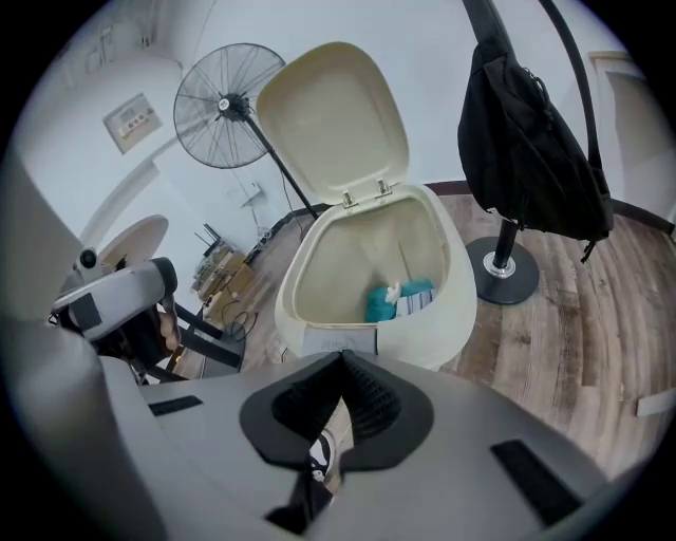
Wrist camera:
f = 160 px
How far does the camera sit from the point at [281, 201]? About 180.9 centimetres.
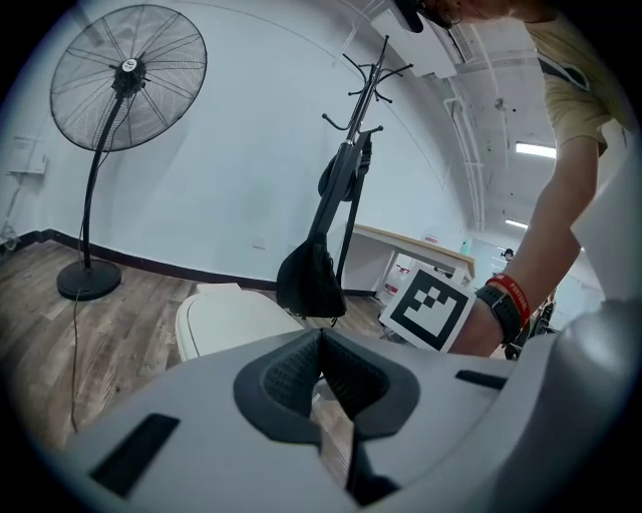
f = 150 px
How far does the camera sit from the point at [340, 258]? About 69.0 centimetres.
